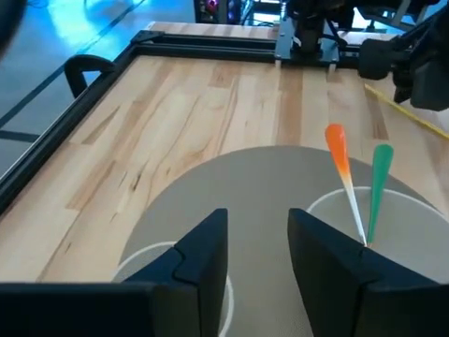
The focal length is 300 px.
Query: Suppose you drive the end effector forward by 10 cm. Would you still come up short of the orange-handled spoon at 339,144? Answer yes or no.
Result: yes
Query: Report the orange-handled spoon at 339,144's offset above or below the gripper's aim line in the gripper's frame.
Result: down: 2.3 cm
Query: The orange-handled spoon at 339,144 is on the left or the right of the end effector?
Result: right
